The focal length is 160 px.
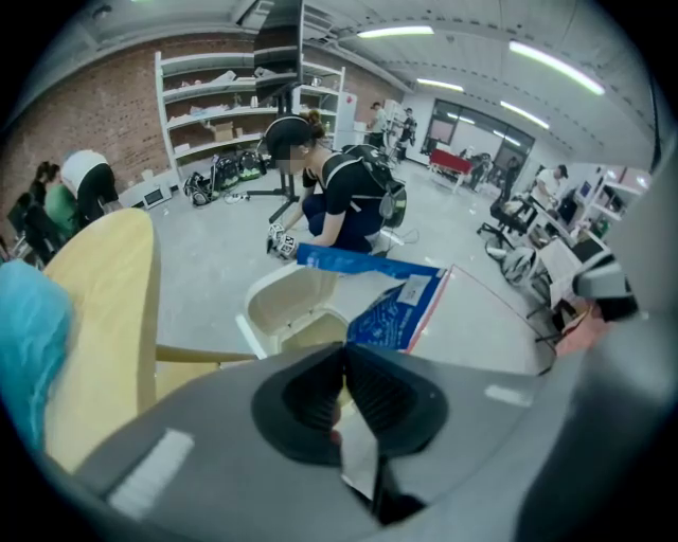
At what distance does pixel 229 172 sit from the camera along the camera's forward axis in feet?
5.524

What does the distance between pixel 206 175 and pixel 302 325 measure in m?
2.905

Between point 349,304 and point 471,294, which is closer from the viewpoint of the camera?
point 349,304

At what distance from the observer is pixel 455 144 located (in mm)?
4084

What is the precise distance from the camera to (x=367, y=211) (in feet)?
2.623

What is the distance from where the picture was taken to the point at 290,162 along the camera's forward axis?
557 millimetres

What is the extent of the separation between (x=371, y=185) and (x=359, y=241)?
34.1 cm

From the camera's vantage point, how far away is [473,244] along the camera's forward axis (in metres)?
1.574

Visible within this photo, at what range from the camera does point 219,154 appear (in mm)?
1920

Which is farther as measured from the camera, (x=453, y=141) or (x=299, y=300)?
(x=453, y=141)

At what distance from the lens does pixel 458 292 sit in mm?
1033

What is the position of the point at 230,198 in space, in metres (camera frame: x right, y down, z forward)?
(-1.260, -0.745, 1.555)

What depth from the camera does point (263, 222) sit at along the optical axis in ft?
4.340

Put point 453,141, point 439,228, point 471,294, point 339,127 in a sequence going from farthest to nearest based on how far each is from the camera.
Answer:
point 453,141, point 339,127, point 439,228, point 471,294

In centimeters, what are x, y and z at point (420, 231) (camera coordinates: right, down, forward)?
(83.8, -33.3, 155.3)

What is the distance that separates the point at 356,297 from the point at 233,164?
7.527ft

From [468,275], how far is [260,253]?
5.633ft

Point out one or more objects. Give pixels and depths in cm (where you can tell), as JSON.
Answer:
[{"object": "cream trash bin", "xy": [277, 307], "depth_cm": 26.0}, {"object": "person", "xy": [354, 197], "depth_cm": 71.6}, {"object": "blue plastic wrapper", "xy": [394, 309]}]
